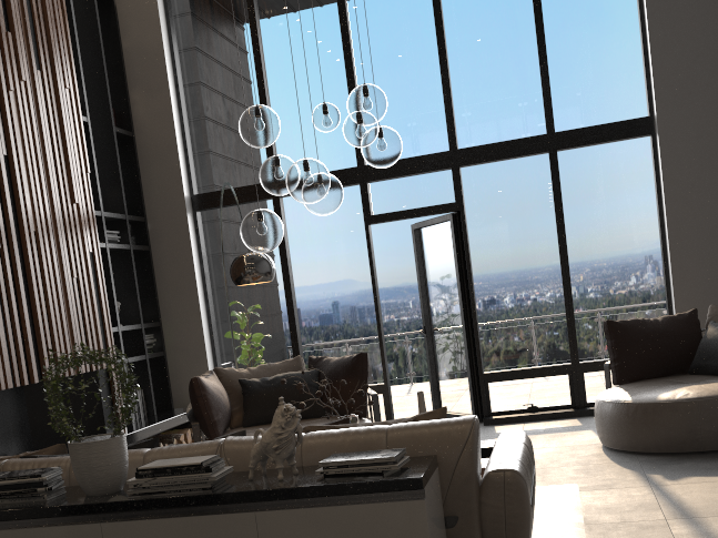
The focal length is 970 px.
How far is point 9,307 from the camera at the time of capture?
257 inches

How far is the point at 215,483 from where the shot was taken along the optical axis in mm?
3352

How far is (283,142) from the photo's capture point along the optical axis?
953 centimetres

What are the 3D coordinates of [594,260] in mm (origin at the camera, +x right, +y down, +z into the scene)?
(2094, -59, 8970)

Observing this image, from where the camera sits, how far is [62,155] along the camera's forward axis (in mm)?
7637

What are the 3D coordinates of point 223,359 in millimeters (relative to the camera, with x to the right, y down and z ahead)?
(-1354, 907, 9636)

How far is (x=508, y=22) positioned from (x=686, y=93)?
167 cm

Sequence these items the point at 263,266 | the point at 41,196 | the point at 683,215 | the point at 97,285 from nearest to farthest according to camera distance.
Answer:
the point at 263,266, the point at 41,196, the point at 97,285, the point at 683,215

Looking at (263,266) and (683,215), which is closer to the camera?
(263,266)

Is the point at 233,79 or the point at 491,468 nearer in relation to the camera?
the point at 491,468

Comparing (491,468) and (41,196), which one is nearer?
(491,468)

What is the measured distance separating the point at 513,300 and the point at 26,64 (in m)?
4.65

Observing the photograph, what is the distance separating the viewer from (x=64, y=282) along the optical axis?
733 cm

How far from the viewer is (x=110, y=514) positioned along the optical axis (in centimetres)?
327

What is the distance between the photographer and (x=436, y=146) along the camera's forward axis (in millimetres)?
9252

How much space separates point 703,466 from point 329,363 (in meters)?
2.92

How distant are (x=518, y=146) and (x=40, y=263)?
435cm

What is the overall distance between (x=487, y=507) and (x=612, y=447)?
370 cm

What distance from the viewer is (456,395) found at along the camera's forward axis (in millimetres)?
9506

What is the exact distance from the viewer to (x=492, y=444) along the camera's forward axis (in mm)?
5630

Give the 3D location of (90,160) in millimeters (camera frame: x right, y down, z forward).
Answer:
(-2356, -949, 8561)

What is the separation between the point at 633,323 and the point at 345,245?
9.67 feet

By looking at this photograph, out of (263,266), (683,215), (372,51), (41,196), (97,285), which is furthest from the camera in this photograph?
(372,51)
